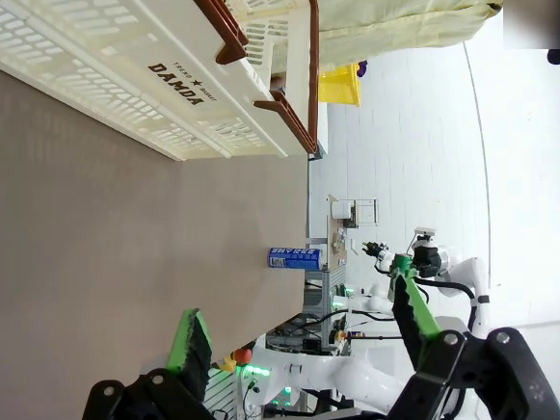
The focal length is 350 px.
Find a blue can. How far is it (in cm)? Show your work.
Position in the image: (282, 257)
Endpoints: (268, 257), (320, 259)
Size in the image = √((320 − 268)² + (259 − 257)²) = 52 px
True size ≈ 12.8 cm
Distance = focal length × true size ÷ size in the image = 350 × 12.8 ÷ 52 = 86.2 cm
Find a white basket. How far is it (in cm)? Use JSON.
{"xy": [112, 38], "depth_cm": 19.7}
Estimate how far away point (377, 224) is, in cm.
428.9
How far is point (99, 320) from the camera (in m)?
0.336
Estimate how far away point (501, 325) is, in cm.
346.7
